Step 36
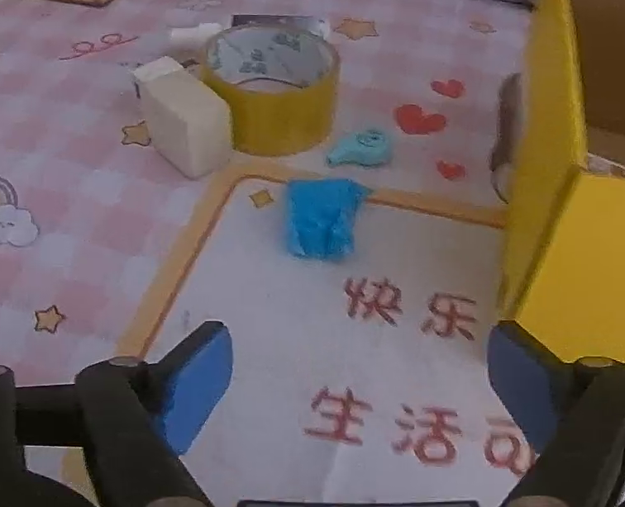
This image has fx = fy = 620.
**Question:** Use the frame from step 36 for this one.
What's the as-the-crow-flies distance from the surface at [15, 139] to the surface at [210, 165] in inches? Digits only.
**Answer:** 5.6

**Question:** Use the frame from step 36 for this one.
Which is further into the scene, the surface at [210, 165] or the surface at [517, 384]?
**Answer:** surface at [210, 165]

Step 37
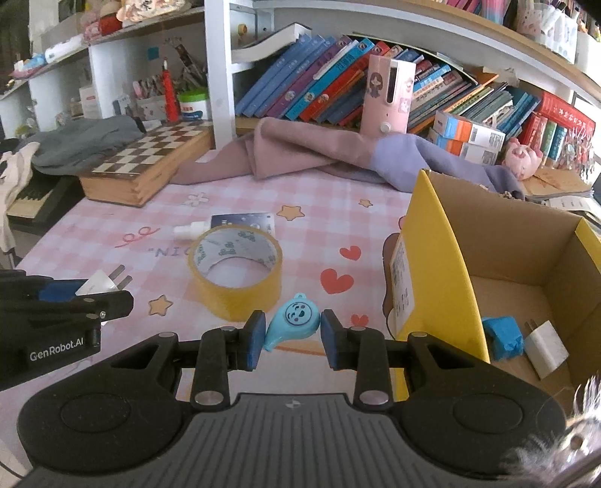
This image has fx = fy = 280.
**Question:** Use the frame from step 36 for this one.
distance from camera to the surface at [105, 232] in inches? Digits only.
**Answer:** 12.6

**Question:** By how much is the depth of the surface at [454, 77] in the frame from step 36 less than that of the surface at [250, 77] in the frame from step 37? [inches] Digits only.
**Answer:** 3.5

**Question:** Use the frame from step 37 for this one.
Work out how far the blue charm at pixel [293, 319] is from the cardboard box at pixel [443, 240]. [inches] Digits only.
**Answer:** 4.2

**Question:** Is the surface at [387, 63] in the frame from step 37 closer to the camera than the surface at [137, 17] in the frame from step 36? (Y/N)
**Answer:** Y

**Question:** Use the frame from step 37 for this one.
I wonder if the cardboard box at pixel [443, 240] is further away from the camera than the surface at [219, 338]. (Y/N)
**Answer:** Y

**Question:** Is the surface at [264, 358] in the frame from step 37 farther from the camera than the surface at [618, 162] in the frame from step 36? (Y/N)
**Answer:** N

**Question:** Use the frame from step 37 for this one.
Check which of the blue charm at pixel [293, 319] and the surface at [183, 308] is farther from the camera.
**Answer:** surface at [183, 308]

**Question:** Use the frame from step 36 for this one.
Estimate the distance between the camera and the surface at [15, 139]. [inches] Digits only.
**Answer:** 14.6

